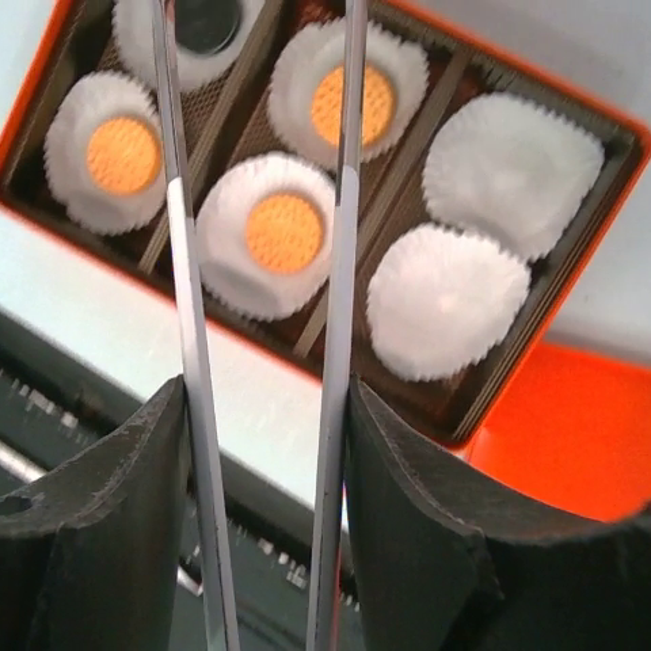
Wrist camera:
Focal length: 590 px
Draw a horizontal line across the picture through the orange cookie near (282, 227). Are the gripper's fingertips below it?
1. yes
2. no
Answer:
1. yes
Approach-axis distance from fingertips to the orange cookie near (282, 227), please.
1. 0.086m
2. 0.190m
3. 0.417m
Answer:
2. 0.190m
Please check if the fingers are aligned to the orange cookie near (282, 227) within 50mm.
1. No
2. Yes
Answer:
1. No
